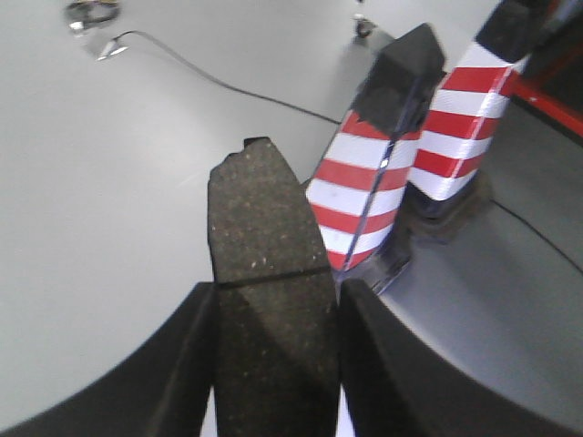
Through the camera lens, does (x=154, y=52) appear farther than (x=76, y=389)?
Yes

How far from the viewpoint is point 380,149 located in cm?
80.3

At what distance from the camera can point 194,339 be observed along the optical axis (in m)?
0.087

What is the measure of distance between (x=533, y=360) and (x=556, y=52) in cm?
141.5

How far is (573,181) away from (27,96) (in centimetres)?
174.9

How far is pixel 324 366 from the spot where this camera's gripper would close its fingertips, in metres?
0.031

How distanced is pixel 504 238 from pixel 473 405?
1.348 m

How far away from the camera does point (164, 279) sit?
1082mm

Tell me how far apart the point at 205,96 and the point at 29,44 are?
0.643 m

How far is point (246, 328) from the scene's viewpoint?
120mm

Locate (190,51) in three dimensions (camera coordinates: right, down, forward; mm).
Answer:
(-324, -532, 1632)

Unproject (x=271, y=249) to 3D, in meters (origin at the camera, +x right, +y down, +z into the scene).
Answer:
(-0.003, 0.014, 0.124)

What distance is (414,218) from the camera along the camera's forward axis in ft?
4.096

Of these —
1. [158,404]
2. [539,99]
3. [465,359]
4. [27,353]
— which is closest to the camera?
[158,404]

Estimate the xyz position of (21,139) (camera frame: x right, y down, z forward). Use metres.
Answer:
(-0.738, -0.167, 1.292)

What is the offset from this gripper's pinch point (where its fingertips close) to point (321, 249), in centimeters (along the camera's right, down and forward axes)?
(1.1, -1.6, 0.5)

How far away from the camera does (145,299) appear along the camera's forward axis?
41.17 inches

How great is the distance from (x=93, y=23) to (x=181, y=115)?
1.855 feet

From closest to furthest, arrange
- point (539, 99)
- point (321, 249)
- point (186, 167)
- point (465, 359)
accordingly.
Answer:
point (321, 249)
point (465, 359)
point (186, 167)
point (539, 99)

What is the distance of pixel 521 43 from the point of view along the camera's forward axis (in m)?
0.931

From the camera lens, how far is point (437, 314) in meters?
1.112

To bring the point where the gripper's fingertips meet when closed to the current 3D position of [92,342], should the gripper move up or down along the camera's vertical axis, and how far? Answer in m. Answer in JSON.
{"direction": "down", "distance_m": 0.281}

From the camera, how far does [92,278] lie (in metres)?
1.063

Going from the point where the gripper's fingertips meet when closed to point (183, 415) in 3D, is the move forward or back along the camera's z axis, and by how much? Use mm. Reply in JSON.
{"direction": "back", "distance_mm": 25}

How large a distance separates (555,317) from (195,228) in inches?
37.32

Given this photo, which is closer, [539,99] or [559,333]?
[559,333]

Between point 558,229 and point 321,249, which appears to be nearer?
point 321,249
